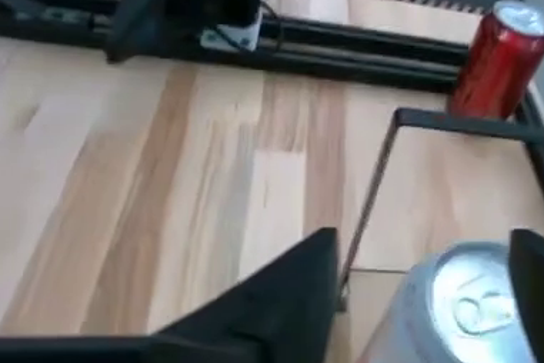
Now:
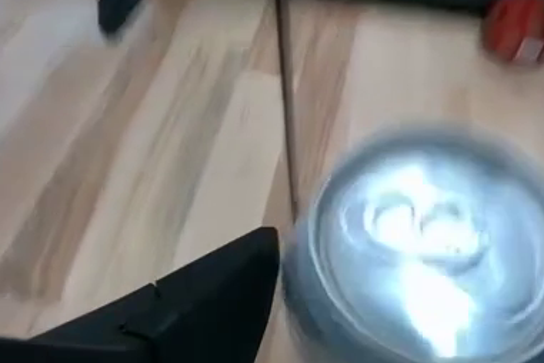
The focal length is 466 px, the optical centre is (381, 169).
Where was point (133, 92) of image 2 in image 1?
[163, 172]
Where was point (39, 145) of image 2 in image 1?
[87, 226]
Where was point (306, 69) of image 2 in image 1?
[310, 145]
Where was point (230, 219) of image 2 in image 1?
hidden
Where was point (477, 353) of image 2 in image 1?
moved
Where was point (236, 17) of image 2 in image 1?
[240, 97]
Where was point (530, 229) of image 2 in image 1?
out of view
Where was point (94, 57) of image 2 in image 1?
[119, 140]
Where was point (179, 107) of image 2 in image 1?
[208, 185]
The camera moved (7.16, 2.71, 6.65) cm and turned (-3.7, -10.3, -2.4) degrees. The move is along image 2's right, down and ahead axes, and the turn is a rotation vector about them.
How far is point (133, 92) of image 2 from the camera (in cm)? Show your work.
Same point in image 1: (163, 172)
Lens distortion: small
Corrected for the turn = (163, 172) rotated by (3.7, 10.3, 2.4) degrees = (258, 136)
Shift in x = 258 − 133 = 125 px
Pixels from centre = 258 − 381 = -123 px
Depth = (focal length × move right − pixels from centre × move ahead) ÷ shift = (466 × 7.16 − (-123) × 6.65) ÷ 125 = (3336.56 − (-817.95)) ÷ 125 = 4154.51 ÷ 125 = 33.2 cm
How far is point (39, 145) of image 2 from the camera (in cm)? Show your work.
Same point in image 1: (87, 226)
Lens distortion: too large to triangulate
Estimated depth ≈ 29.5 cm
